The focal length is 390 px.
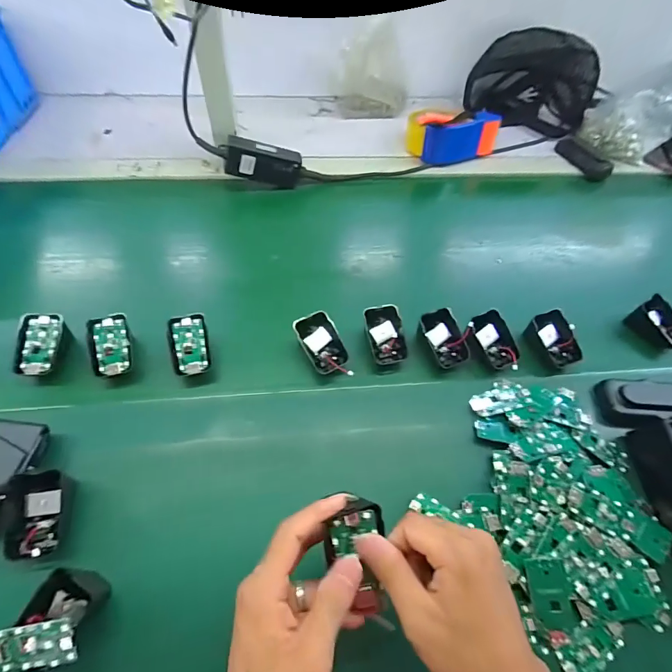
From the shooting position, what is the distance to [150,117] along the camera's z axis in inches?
32.51

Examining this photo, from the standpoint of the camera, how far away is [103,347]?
431 millimetres

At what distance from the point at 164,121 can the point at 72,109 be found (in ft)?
0.563

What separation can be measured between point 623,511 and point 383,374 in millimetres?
267

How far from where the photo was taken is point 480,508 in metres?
0.373

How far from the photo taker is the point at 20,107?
2.350 feet

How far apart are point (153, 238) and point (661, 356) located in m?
1.067

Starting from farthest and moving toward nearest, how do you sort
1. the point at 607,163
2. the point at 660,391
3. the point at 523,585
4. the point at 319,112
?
the point at 319,112
the point at 607,163
the point at 660,391
the point at 523,585

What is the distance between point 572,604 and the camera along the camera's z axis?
34.2cm

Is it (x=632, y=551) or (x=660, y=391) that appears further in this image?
(x=660, y=391)

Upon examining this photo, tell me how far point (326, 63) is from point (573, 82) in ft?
1.610

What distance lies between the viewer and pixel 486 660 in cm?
22.4

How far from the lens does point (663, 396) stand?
1.532 feet

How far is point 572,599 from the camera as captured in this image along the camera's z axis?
0.335 metres

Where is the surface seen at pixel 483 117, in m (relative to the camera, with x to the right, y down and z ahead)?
(0.253, -0.374, 0.669)

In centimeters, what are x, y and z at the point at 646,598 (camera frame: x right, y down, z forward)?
(27.0, 22.7, 33.9)

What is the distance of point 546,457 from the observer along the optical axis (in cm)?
38.8

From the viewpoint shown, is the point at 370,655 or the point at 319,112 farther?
the point at 319,112

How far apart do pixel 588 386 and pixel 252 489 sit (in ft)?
1.308

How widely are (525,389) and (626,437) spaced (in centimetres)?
11.5

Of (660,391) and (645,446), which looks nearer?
(645,446)

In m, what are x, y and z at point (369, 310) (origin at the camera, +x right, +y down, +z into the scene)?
(0.040, -0.030, 0.460)

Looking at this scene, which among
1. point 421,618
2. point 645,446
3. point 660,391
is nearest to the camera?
point 421,618
